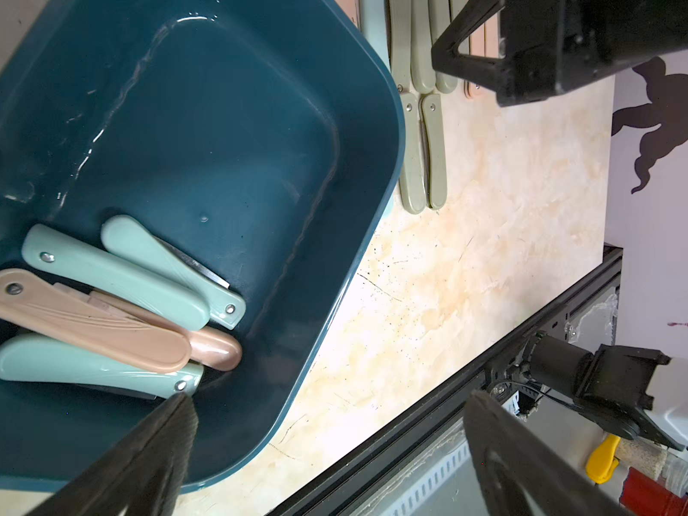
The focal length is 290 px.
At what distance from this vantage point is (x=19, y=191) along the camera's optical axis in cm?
11.8

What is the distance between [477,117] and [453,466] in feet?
1.313

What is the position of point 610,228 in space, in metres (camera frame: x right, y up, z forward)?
(0.526, 0.055, 0.610)

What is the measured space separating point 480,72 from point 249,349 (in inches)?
9.09

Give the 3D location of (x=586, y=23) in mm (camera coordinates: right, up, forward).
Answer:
(109, 100, 136)

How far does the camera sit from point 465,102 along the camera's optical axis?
29.6 centimetres

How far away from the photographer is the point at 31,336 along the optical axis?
13.0 centimetres

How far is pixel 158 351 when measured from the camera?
0.518ft

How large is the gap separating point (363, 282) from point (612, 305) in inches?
24.13

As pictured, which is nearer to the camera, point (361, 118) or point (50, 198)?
point (50, 198)

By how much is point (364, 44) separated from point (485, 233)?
27.0 cm

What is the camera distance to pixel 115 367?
0.149 metres

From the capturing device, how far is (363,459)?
0.999ft

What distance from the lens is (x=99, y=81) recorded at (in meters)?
0.134

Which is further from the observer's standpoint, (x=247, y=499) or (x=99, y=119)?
(x=247, y=499)

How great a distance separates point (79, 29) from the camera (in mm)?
99

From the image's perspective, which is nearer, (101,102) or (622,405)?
(101,102)

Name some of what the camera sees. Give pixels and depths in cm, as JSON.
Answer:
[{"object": "storage box", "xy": [222, 125], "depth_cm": 17.7}]
